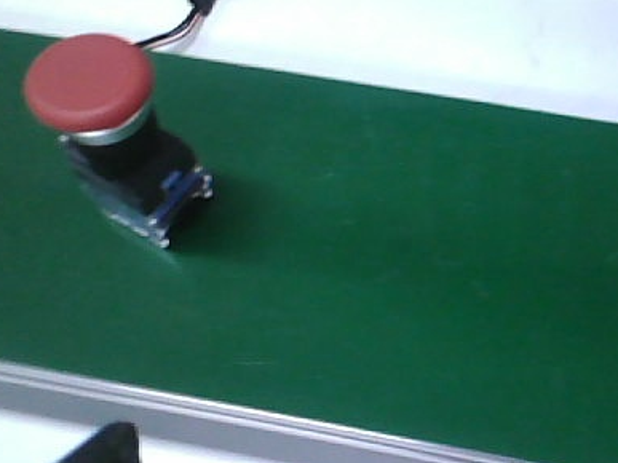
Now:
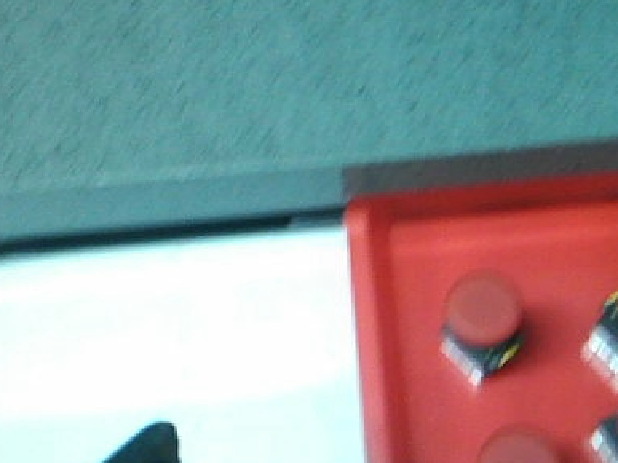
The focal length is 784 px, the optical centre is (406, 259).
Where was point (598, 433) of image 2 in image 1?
out of view
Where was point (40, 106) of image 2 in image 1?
out of view
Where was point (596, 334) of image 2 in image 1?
out of view
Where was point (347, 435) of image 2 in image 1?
out of view
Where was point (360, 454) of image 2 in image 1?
out of view
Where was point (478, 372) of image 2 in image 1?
out of view
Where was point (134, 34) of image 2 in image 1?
out of view
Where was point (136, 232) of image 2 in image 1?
out of view
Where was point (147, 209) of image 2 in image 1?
out of view
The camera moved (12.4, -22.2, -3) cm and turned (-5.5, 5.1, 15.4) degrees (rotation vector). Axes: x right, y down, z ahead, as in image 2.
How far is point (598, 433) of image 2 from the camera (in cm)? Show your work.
Match in image 1: out of view, so can't triangulate
Estimated depth ≈ 41.1 cm
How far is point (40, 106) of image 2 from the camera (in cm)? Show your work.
Match in image 1: out of view, so can't triangulate
Estimated depth ≈ 41.5 cm
